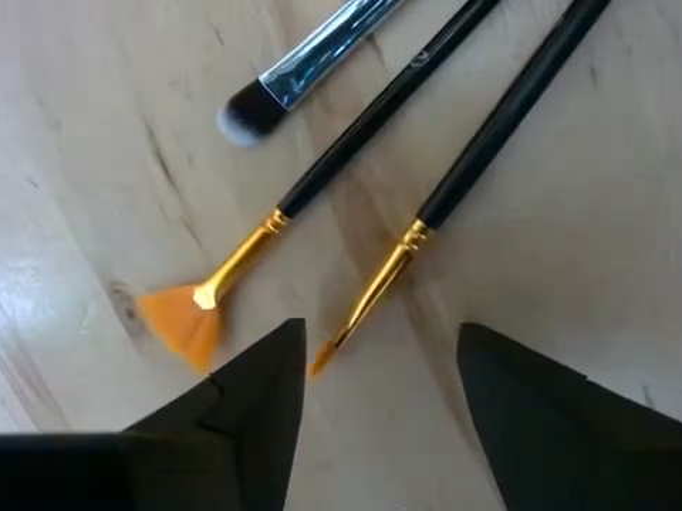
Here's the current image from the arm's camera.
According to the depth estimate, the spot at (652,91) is 3 inches from the camera.
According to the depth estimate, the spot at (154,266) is 4 inches from the camera.
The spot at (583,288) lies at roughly 4 inches from the camera.
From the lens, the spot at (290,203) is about 4 inches away.
